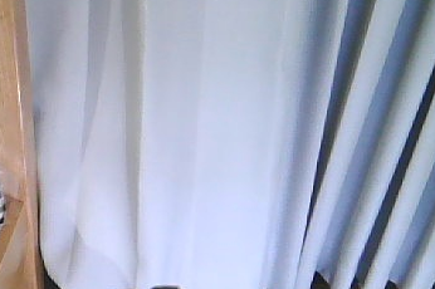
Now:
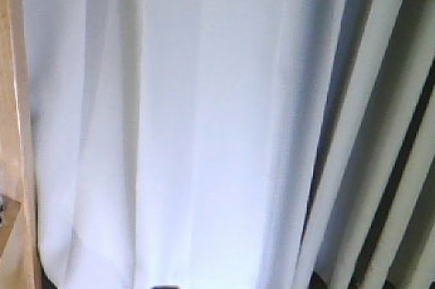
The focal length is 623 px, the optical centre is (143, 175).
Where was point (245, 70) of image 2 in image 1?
[248, 70]
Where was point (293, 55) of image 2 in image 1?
[296, 55]
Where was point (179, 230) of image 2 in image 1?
[181, 230]
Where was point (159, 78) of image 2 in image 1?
[161, 77]
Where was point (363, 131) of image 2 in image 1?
[366, 131]
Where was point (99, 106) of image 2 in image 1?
[102, 105]
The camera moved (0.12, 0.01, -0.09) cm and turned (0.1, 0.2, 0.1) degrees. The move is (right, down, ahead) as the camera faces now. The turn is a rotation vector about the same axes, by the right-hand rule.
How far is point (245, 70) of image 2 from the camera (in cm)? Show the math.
Same point in image 1: (248, 70)
Lens distortion: small
Without the rotation = (248, 70) rotated by (-0.1, -0.2, -0.1) degrees = (246, 71)
Shift in x = 246 - 245 = 1 px, too small to triangulate
Estimated depth ≈ 95.6 cm
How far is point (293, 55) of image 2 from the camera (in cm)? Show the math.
Same point in image 1: (296, 55)
Lens distortion: small
Without the rotation = (296, 55) rotated by (-0.1, -0.2, -0.1) degrees = (293, 56)
Shift in y = 56 - 55 = 1 px, too small to triangulate
Estimated depth ≈ 94.7 cm
